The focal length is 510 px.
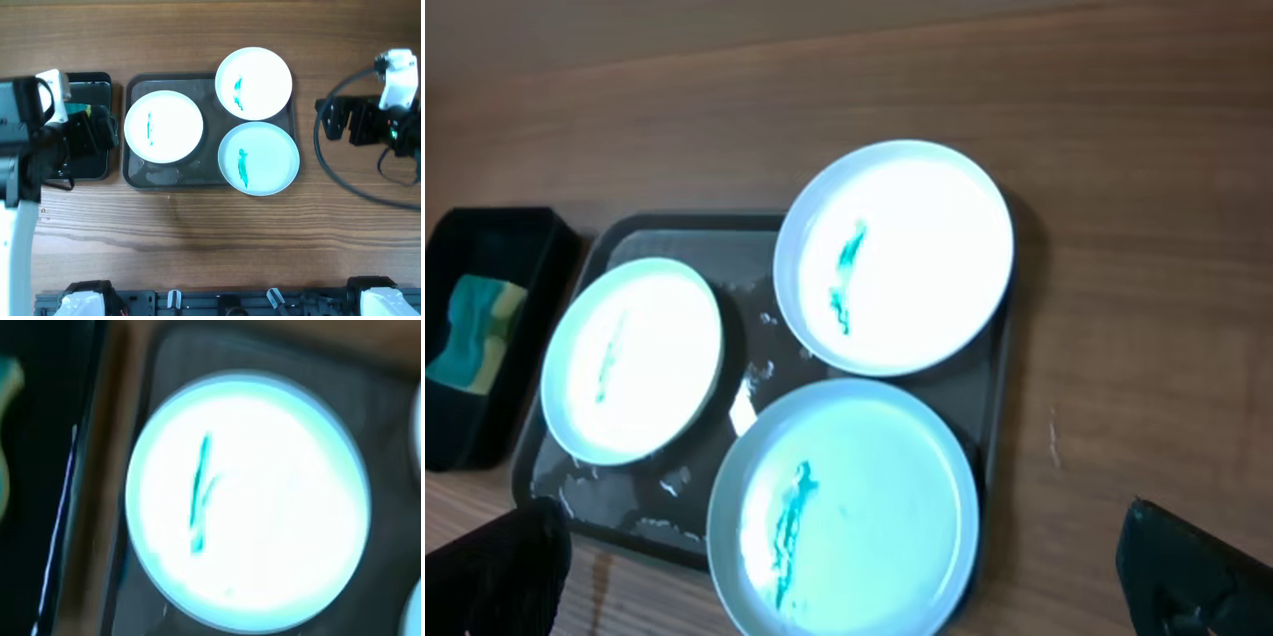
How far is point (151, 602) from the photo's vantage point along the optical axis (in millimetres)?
353

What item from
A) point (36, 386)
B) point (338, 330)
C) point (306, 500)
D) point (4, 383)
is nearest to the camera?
point (4, 383)

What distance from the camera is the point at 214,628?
361 millimetres

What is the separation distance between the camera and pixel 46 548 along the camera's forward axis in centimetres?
33.9

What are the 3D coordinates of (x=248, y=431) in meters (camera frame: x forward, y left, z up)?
(0.393, -0.029, 0.035)

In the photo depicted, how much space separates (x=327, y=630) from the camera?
0.385 metres

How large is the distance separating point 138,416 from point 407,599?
0.845 feet

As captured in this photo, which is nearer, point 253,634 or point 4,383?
point 4,383

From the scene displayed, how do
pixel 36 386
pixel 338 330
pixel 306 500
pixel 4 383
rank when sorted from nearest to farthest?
pixel 4 383, pixel 36 386, pixel 306 500, pixel 338 330

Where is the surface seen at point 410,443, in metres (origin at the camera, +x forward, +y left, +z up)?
(0.440, -0.169, 0.028)

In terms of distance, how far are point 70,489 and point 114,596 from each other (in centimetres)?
8.0

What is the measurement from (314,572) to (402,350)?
217mm

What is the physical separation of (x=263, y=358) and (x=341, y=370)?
0.070 meters

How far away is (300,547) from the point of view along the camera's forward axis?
0.389 metres

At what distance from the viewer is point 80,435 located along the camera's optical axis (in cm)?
36.2

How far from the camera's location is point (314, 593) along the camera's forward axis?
379 millimetres

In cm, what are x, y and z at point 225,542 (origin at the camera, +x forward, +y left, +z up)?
(37.3, -1.1, -4.8)

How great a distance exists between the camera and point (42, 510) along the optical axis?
1.130 ft

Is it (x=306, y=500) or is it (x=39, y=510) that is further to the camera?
(x=306, y=500)

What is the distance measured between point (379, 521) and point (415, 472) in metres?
0.057

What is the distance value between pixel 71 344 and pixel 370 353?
23.9 centimetres

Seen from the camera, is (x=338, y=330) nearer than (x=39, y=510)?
No

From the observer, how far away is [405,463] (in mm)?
436
